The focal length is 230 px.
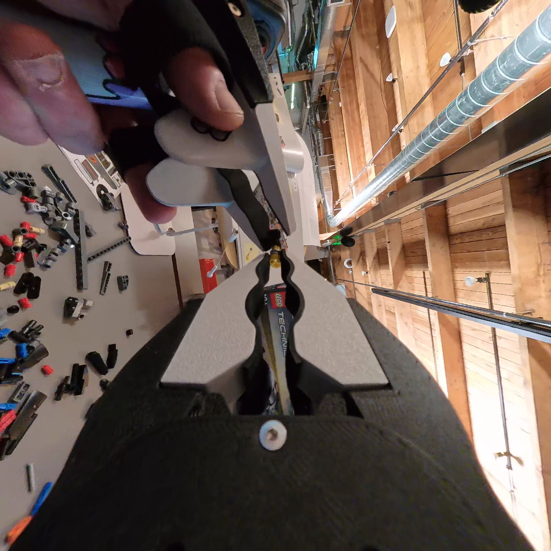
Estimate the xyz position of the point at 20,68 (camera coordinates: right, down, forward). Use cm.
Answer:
(-9.7, -7.9, 8.8)

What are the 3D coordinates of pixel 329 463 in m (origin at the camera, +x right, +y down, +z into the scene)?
(0.011, 0.037, 0.045)

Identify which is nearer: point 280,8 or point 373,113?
point 280,8

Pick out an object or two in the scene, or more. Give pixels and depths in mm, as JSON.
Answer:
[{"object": "grey table", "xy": [143, 313], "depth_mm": 404}, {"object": "sticker sheet", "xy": [96, 173], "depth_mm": 338}, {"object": "small yellow pin", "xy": [274, 261], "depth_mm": 133}, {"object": "Lego box", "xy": [278, 316], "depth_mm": 580}]

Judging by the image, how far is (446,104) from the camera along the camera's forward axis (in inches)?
119.08

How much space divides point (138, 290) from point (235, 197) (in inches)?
13.36

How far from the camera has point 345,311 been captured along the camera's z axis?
0.09 metres

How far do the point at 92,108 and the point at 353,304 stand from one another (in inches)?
6.03

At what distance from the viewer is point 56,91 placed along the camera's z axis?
0.10 m

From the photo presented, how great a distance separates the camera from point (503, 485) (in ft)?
9.88

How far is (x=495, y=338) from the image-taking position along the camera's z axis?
2.80 metres

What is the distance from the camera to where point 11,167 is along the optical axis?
22.9cm

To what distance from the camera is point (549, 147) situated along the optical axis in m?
1.74

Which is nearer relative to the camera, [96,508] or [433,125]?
[96,508]

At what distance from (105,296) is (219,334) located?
33.1 centimetres

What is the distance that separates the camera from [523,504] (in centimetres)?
275.5

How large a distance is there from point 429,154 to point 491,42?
89.1cm

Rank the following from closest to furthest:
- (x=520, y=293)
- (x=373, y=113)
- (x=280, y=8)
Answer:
(x=280, y=8) → (x=520, y=293) → (x=373, y=113)
